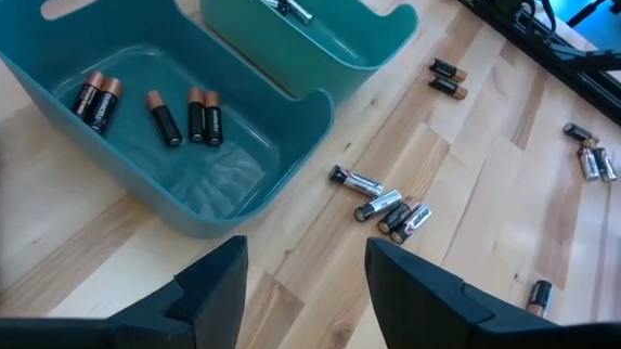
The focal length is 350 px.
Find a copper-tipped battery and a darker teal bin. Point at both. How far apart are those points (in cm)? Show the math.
Copper-tipped battery: at (162, 115), depth ≈ 28.1 cm
Darker teal bin: at (128, 37), depth ≈ 30.0 cm
Gap across the image ≈ 8.0 cm
Depth gap = 30.0 - 28.1 = 1.9 cm
Distance = √(gap across the image² + depth gap²) = √(8.0² + 1.9²) = 8.2 cm
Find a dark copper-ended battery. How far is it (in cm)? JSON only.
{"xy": [92, 87], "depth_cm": 27.3}
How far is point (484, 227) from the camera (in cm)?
36.5
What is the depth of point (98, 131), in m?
0.27
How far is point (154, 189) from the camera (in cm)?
19.8
